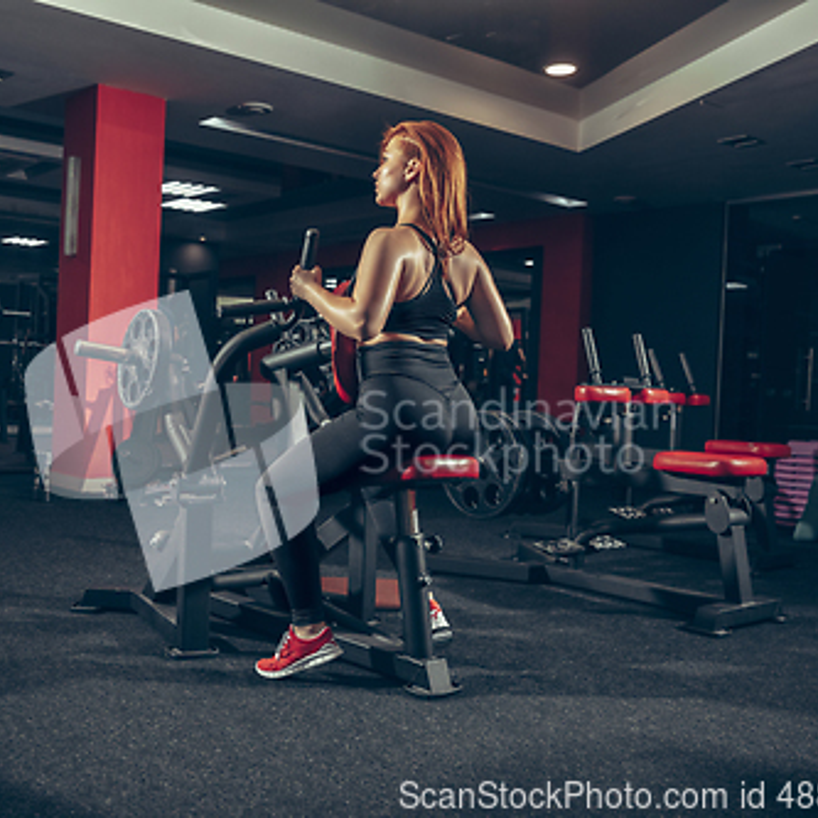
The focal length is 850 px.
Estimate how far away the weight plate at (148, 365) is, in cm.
239.8
